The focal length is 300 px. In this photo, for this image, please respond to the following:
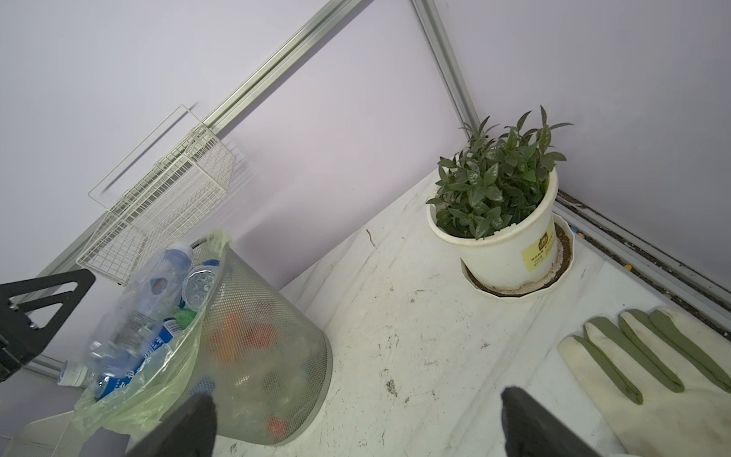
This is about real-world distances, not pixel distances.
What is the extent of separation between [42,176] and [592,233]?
960 mm

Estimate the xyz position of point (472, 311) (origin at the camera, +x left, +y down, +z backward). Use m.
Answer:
(-0.166, 0.122, -0.477)

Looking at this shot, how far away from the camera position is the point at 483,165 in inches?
14.70

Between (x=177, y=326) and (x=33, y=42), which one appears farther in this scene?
(x=33, y=42)

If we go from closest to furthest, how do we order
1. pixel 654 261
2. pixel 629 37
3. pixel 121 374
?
pixel 629 37 → pixel 121 374 → pixel 654 261

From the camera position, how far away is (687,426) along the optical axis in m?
0.29

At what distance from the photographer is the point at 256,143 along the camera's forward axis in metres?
0.63

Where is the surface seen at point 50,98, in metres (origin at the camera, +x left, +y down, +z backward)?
(0.532, -0.205, -0.489)

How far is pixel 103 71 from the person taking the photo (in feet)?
1.61

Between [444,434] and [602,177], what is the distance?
0.40m

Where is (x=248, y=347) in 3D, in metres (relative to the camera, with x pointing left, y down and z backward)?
(0.166, 0.158, -0.418)

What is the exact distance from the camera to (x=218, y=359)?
37.9 cm

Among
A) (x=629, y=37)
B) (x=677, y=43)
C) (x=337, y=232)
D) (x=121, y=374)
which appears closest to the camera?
(x=677, y=43)

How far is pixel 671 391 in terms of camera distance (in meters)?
0.31

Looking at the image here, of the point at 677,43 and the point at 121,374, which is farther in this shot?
the point at 121,374

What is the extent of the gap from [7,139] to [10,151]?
0.066 feet

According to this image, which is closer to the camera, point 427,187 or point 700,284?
point 700,284

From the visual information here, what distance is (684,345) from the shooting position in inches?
12.56

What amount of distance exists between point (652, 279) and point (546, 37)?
1.030ft

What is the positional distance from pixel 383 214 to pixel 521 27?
1.427 feet

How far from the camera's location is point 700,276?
15.50 inches

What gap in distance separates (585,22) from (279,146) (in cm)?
52.3

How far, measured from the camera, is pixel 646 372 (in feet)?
1.06
